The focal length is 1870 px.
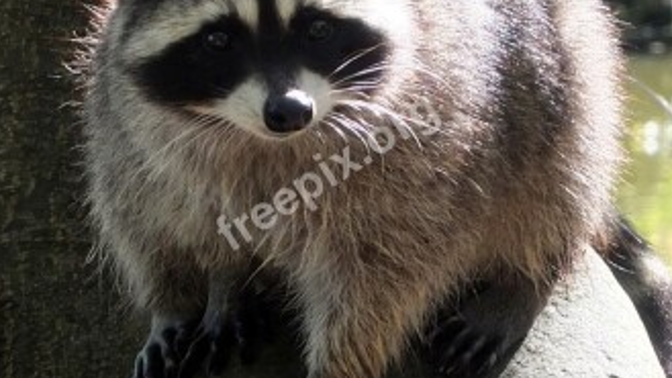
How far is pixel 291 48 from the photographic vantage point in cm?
348

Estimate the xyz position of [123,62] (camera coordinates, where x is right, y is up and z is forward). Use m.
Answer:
(-0.42, 0.25, 3.68)

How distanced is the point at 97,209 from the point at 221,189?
361 millimetres

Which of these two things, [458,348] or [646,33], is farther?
[646,33]

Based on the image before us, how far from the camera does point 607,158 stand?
4237 mm

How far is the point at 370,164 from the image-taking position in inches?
143

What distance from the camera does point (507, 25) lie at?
3.86 meters

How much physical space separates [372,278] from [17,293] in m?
0.87

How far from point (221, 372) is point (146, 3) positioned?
0.74 meters

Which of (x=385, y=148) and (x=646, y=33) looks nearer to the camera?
(x=385, y=148)

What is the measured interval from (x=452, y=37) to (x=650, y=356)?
2.56ft

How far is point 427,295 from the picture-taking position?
12.4ft

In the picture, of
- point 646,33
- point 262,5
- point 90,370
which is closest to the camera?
point 262,5

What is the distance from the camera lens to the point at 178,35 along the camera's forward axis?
354 cm

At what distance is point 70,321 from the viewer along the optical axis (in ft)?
13.5

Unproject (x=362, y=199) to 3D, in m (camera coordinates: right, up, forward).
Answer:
(0.05, -0.02, 3.65)

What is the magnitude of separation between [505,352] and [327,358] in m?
0.38

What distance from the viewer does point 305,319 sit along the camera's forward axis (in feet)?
12.3

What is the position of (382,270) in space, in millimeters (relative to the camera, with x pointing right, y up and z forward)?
(93, -162, 3697)

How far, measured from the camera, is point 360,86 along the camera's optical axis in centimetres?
352

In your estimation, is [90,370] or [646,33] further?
[646,33]

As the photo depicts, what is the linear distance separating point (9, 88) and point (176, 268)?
59 centimetres

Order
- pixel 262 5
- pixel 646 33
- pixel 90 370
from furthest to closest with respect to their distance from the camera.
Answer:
pixel 646 33 → pixel 90 370 → pixel 262 5
